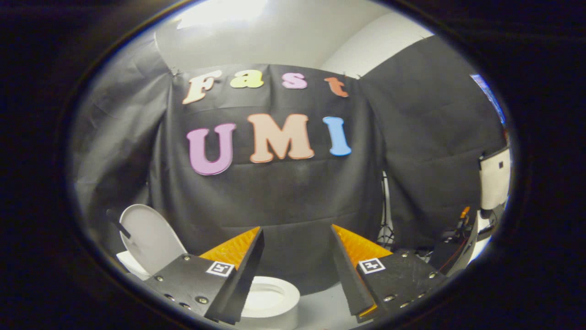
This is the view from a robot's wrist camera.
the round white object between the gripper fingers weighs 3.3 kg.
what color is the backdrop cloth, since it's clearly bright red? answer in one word black
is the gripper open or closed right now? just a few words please it's open
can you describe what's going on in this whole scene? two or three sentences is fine it's a fisheye view looking past a pair of gripper fingers toward a dark cloth backdrop with big colorful letters on it. below there's a round white object between the fingers, with a rounded pale lid-like piece off to the left. some cables and other gear are visible on the right side.
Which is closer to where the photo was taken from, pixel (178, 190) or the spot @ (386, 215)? pixel (178, 190)
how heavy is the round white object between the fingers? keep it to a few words 3.3 kg
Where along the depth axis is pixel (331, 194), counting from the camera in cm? 88.4 centimetres
